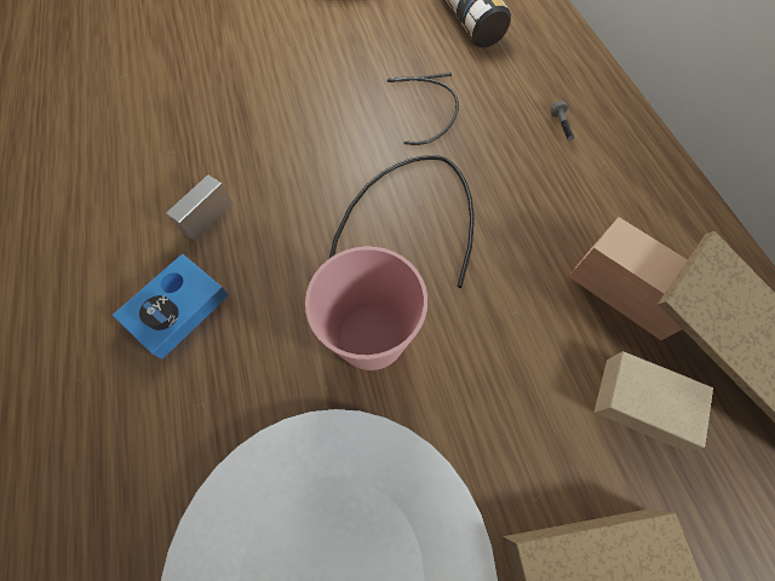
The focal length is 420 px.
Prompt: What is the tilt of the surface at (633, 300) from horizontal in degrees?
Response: About 90 deg

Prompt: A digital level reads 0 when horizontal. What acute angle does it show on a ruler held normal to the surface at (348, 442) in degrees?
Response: About 73 deg

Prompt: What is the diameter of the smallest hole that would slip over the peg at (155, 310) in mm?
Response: About 29 mm

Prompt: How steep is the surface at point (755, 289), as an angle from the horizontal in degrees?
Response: About 18 deg

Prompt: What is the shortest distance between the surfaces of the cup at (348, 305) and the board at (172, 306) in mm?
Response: About 111 mm

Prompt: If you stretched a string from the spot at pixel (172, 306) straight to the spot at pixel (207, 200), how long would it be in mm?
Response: About 116 mm

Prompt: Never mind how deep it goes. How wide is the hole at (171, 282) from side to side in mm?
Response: About 21 mm

